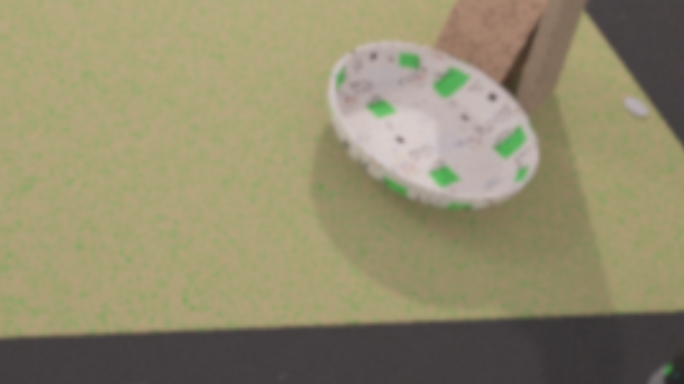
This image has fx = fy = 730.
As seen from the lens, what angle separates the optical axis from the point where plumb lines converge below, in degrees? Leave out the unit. 46
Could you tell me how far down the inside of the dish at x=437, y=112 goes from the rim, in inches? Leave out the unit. 0.9
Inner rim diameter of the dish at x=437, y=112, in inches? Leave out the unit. 5.3
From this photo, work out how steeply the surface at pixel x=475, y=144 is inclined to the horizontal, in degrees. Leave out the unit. 0
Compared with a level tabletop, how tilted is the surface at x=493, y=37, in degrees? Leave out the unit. 90
